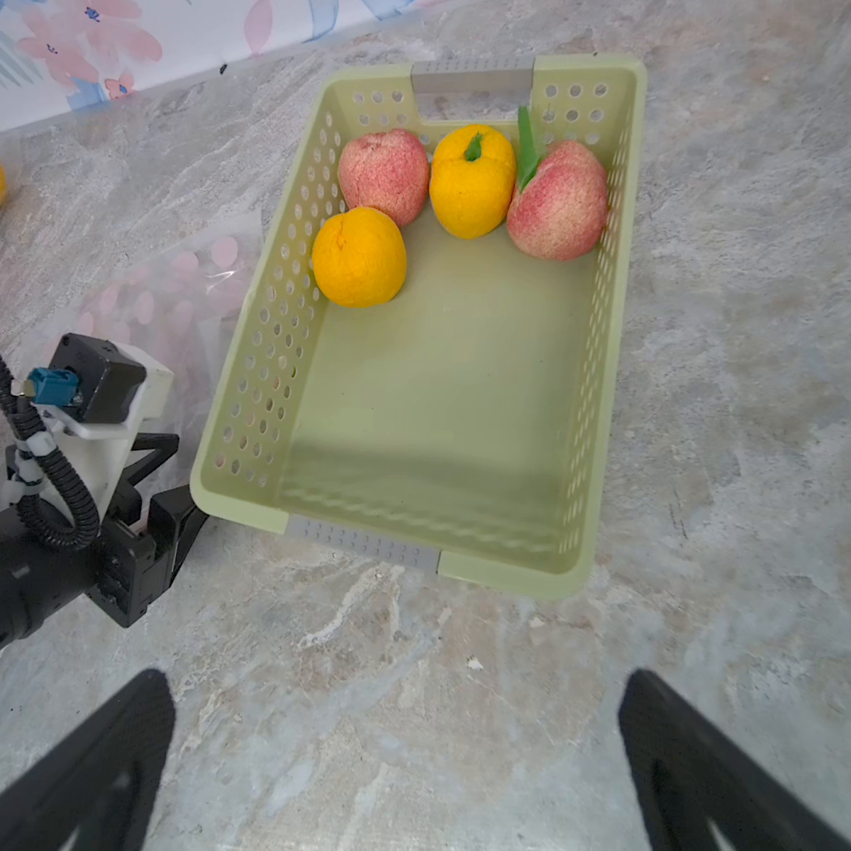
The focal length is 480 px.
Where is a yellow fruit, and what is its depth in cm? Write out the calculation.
Location: (357, 249)
Opposite edges: (312, 265), (405, 250)
Size in the image = sqrt((405 - 312)^2 + (265 - 250)^2) = 94 px
Real size: about 6.5 cm
Distance from the camera = focal length * real size / size in the image = 480 * 6.5 / 94 = 33.2 cm
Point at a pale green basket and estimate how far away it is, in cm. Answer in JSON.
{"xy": [409, 430], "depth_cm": 33.9}
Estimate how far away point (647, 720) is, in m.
0.09
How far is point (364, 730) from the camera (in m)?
0.29
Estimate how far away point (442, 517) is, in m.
0.32
